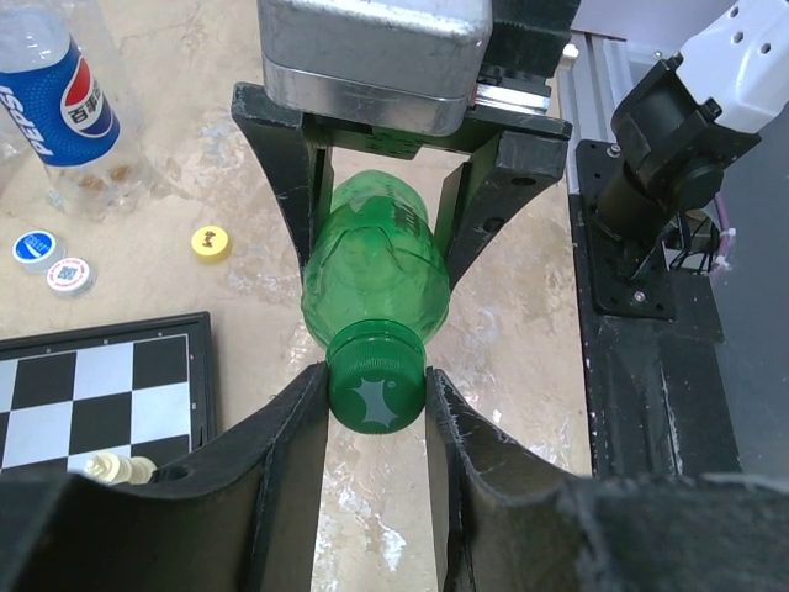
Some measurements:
does the gripper need to shift left to line up with the white cap at 69,278
(A) No
(B) Yes
Answer: B
How far to go forward till I'm level with the white cap at 69,278?
(A) 35 cm
(B) 24 cm
(C) 17 cm
Answer: C
Fingertips to the bottle at 376,280: how far? No need to be exact.
Answer: 4 cm
